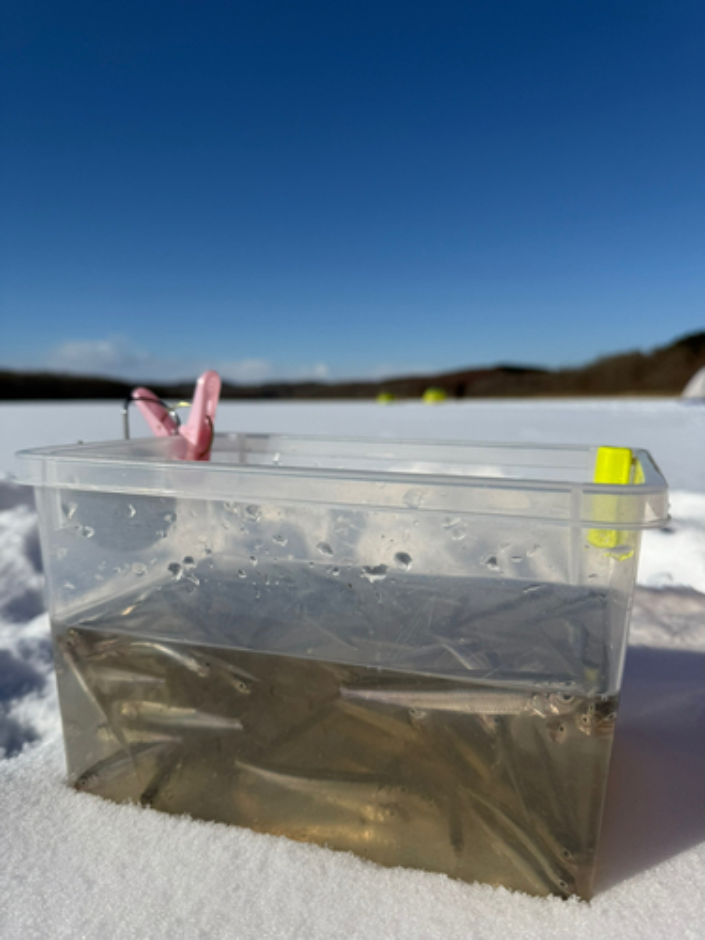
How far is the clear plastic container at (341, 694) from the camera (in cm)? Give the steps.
Opposite edges: (36, 516), (667, 516)
Real size ≈ 22.0 cm
Size in pixels = 667 - 36 = 631 px
Focal length ≈ 590 px
Depth = focal length * real size / size in pixels = 590 * 22.0 / 631 = 20.6 cm
